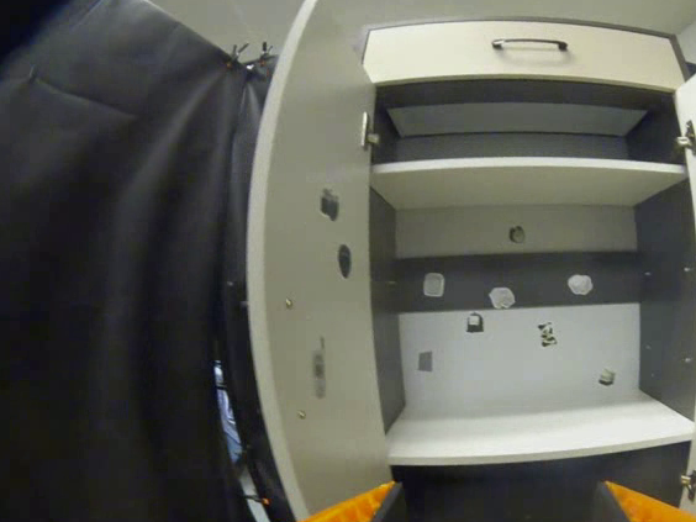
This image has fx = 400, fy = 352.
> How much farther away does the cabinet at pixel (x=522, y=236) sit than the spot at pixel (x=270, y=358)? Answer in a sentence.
The distance from the camera to the cabinet at pixel (x=522, y=236) minus the distance to the spot at pixel (x=270, y=358) comes out to 43.5 centimeters.
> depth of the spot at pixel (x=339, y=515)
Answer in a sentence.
The range from the camera to the spot at pixel (x=339, y=515) is 11.3 centimeters.
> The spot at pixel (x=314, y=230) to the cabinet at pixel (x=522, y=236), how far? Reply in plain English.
Straight-line distance, the spot at pixel (x=314, y=230) to the cabinet at pixel (x=522, y=236): 49.7 centimeters.
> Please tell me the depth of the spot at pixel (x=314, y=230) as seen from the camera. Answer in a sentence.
Judging by eye, the spot at pixel (x=314, y=230) is 35.8 centimeters from the camera.
